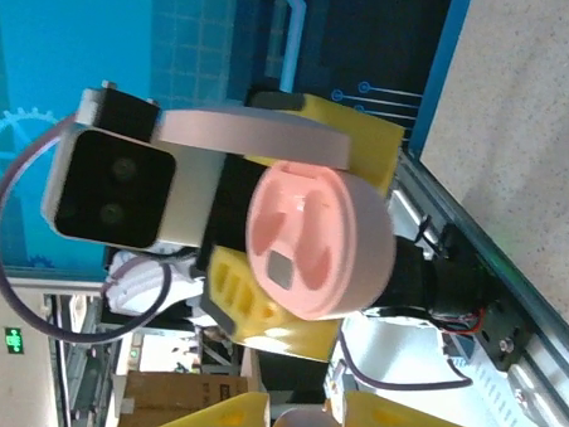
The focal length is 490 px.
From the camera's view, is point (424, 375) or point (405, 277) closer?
point (405, 277)

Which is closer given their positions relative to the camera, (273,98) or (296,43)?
(273,98)

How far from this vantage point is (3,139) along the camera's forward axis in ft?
2.412

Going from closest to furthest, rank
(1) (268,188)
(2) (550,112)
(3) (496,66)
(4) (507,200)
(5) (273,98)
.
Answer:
(1) (268,188) → (5) (273,98) → (2) (550,112) → (4) (507,200) → (3) (496,66)

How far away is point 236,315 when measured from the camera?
16.4cm

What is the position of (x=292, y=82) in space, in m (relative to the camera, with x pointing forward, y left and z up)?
(0.744, -0.013, 0.195)

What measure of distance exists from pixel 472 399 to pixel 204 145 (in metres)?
0.552

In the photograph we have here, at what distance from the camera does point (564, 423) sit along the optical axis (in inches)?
16.23

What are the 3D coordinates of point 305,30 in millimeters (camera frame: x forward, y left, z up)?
(712, -30, 260)

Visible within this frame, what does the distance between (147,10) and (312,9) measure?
0.738 ft

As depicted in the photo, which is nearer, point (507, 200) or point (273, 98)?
point (273, 98)

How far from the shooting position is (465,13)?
0.661m

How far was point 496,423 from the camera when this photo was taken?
1.650 feet

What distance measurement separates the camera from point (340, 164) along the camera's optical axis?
0.365 ft

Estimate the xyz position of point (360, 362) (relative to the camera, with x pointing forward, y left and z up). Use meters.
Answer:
(0.918, -0.144, -0.281)

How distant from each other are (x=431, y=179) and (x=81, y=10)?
52.7 centimetres

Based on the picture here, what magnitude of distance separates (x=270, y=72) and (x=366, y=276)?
0.658 metres

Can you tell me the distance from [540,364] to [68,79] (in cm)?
68.6

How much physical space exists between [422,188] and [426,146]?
6.2 centimetres

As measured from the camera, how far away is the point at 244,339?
0.157 m

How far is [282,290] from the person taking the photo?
13.6 cm

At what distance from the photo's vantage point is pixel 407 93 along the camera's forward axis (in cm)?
77.3

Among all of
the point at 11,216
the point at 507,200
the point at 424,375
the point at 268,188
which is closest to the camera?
the point at 268,188
